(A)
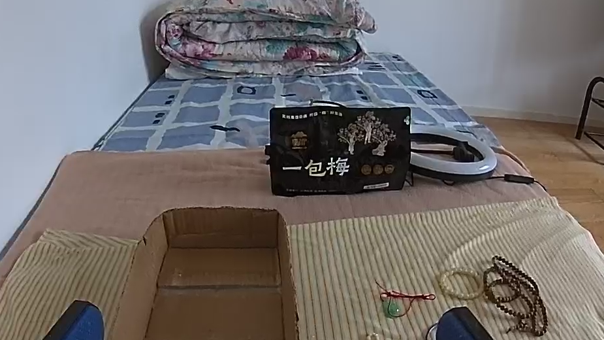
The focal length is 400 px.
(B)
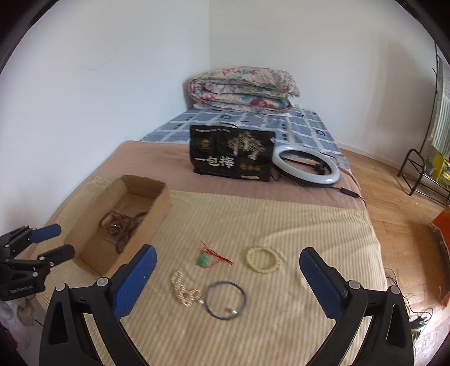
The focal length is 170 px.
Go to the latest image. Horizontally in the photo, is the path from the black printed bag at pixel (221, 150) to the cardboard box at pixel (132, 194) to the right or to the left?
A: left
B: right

A

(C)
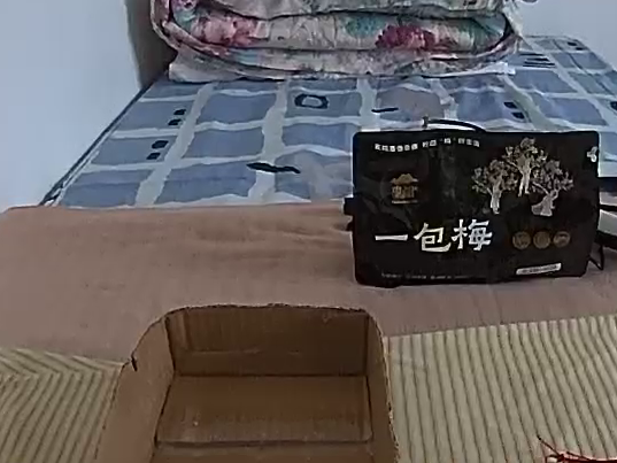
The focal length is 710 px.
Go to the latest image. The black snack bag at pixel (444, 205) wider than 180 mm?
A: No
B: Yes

A

